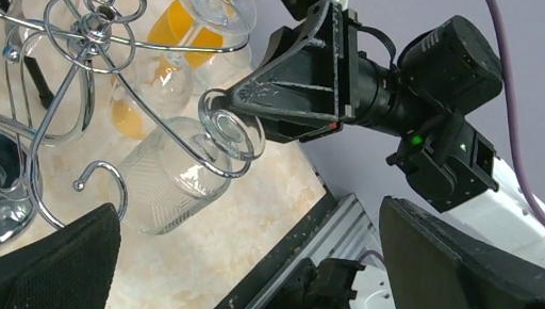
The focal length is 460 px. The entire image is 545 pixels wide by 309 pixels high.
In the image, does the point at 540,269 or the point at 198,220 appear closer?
the point at 540,269

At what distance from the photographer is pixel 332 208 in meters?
0.903

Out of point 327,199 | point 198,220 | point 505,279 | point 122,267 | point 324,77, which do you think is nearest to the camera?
point 505,279

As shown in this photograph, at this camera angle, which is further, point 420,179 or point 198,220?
point 198,220

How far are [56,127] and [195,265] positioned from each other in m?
0.262

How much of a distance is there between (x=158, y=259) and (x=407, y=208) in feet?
1.725

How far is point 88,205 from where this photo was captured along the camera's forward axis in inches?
22.34

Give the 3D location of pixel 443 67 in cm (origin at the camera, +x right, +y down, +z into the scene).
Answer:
(12.7, -6.5, 34.6)

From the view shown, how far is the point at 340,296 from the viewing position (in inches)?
23.72

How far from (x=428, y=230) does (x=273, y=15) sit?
83.6 centimetres

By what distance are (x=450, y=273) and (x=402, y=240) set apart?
0.098 feet

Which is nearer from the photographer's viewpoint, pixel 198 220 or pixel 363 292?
pixel 363 292

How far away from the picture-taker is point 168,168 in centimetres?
29.8

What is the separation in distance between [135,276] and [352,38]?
15.87 inches

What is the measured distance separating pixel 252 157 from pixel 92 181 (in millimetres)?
356

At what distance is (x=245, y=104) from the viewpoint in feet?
1.011

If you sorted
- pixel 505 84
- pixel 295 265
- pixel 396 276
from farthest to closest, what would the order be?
1. pixel 295 265
2. pixel 505 84
3. pixel 396 276

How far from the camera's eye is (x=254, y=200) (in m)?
0.764

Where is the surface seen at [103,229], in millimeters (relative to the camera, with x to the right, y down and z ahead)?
(-48, 21, 129)

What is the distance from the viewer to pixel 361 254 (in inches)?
35.54

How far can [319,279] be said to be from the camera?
0.639 m

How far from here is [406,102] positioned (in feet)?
1.252

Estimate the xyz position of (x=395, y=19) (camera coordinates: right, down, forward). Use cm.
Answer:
(20.5, -22.5, 77.3)
